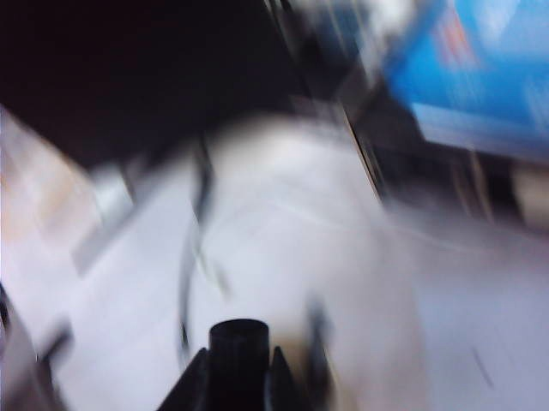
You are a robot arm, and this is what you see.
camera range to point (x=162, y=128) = 19.9 in
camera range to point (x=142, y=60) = 16.7 in
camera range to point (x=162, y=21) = 15.3 in
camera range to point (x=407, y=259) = 14.2 in
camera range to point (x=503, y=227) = 13.3 in
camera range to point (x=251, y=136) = 22.9 in
